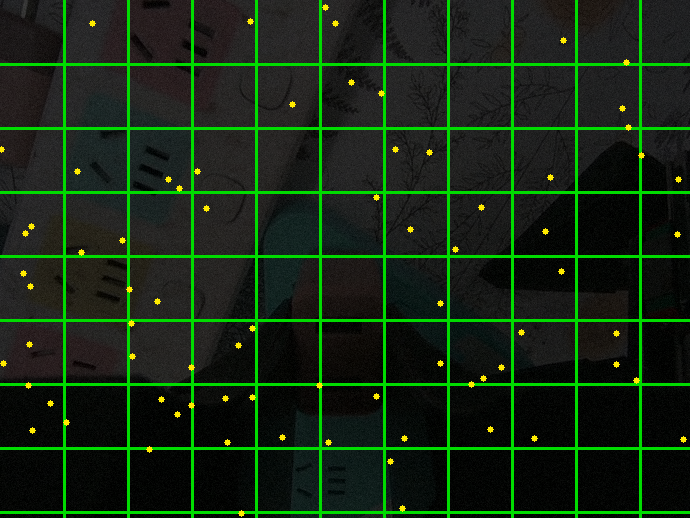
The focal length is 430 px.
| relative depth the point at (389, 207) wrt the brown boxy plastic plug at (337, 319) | 73mm |
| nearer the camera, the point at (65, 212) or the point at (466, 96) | The point at (65, 212) |
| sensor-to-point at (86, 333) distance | 153mm |
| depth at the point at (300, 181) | 181mm |
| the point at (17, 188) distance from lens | 162mm |
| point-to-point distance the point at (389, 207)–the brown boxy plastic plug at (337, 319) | 86mm |
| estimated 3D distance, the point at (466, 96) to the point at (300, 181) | 81mm |
